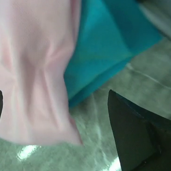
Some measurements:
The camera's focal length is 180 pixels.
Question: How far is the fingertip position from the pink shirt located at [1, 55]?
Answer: I estimate 0.077 meters.

